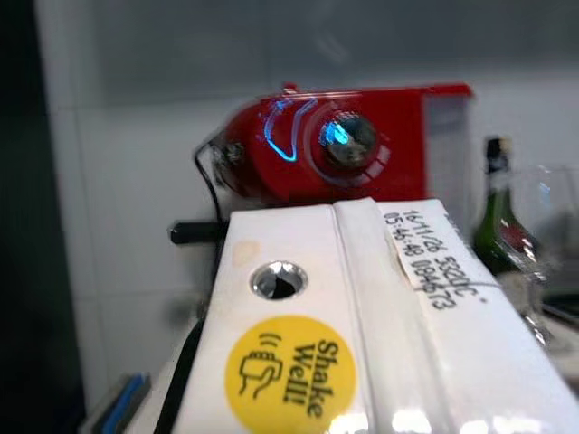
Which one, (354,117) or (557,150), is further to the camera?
(557,150)

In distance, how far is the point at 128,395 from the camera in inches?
18.08

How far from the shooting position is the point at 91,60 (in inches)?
19.00

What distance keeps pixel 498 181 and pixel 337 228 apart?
449 millimetres

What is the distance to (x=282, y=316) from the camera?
0.214 feet

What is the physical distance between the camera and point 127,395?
45.9cm

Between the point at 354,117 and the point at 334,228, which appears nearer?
the point at 334,228

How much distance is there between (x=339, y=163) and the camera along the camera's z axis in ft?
0.995

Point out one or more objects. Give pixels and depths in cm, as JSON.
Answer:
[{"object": "white carton", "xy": [345, 326], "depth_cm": 6.3}]

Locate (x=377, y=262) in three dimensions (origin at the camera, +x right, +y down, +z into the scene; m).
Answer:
(0.016, 0.009, 0.072)

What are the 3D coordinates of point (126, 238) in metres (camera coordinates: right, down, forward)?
(-0.229, 0.027, 0.501)

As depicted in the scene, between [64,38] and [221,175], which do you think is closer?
[221,175]

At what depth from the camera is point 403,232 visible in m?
0.078

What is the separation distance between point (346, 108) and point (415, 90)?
62 mm

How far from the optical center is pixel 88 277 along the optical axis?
497mm

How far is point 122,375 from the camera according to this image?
51.4cm

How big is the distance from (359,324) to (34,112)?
1.699 ft

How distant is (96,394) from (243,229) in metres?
0.551
